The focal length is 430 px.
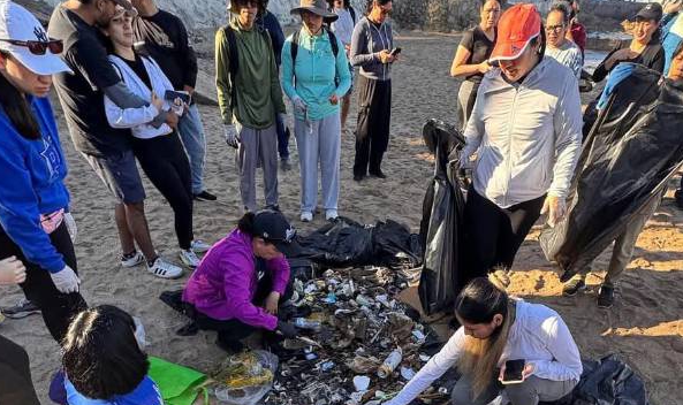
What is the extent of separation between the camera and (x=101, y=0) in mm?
2621

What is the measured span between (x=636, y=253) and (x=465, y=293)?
330cm

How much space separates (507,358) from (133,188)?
2684 millimetres

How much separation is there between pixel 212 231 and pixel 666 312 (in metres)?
4.08

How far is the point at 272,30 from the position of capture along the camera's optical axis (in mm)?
4705

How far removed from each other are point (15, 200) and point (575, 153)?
279 centimetres

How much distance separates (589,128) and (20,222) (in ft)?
13.2

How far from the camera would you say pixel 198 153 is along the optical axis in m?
4.61

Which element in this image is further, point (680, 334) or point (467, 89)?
point (467, 89)

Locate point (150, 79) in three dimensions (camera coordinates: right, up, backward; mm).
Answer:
(-1363, 881, -3131)

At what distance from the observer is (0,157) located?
1.82 m

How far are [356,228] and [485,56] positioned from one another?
2.20 metres

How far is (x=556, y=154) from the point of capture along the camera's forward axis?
2.50 metres

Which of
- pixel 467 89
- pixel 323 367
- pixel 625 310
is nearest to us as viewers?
pixel 323 367

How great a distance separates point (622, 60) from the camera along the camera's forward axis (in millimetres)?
4009

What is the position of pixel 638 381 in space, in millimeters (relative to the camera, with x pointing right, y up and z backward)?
(1651, -994, -2312)

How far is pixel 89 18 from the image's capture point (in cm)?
269

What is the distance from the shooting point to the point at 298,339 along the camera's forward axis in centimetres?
296

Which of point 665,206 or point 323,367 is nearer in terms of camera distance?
point 323,367

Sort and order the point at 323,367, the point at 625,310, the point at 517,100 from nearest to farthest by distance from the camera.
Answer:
the point at 517,100, the point at 323,367, the point at 625,310

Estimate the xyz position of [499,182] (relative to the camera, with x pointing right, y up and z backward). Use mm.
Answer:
(982, 126, -2599)

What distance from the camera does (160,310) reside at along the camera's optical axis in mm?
3303
